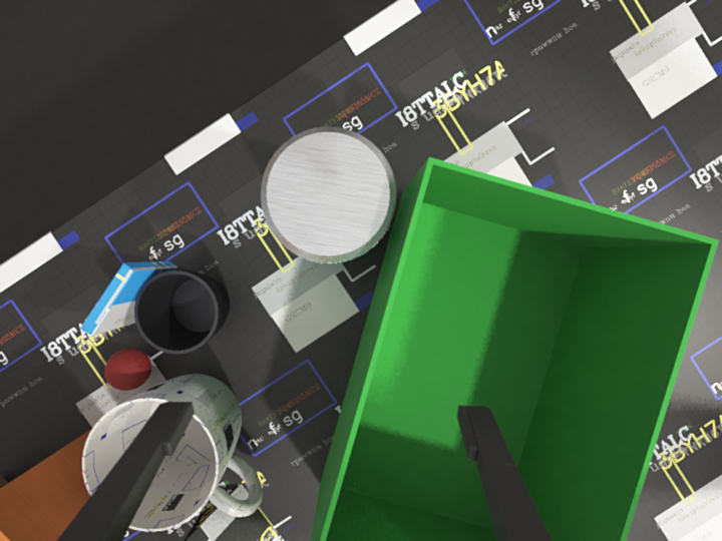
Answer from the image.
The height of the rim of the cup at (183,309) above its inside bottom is 1.7 inches.
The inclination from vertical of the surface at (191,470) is 8°.
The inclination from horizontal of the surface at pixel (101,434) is 89°.
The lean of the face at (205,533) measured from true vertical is 46°.
